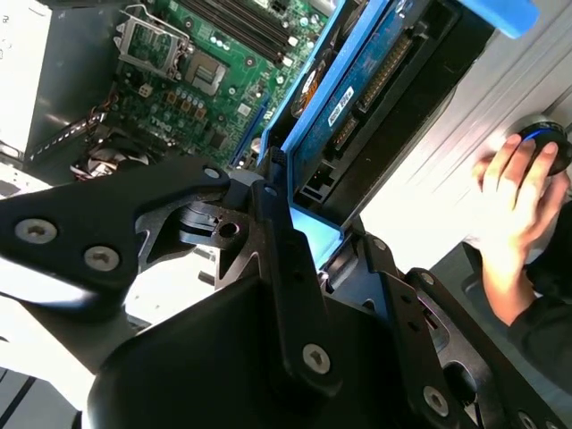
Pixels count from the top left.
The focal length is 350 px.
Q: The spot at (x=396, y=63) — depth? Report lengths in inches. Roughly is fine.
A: 4 in
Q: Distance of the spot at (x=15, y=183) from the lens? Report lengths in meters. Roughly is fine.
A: 0.31 m
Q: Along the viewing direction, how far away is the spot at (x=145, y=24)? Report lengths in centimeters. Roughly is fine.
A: 36 cm
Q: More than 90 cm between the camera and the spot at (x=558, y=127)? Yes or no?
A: no
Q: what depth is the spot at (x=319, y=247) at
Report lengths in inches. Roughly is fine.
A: 5 in
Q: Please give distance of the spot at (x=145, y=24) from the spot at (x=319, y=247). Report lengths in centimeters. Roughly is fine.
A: 34 cm
